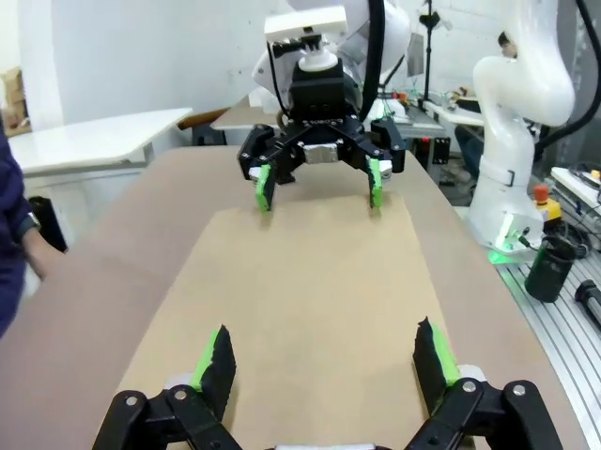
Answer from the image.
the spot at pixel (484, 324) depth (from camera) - 31.4 cm.
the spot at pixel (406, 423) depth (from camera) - 12.0 cm.
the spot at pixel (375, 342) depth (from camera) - 16.0 cm.
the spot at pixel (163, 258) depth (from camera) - 41.3 cm.
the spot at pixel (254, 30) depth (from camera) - 268.5 cm.
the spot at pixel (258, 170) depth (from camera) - 29.6 cm.
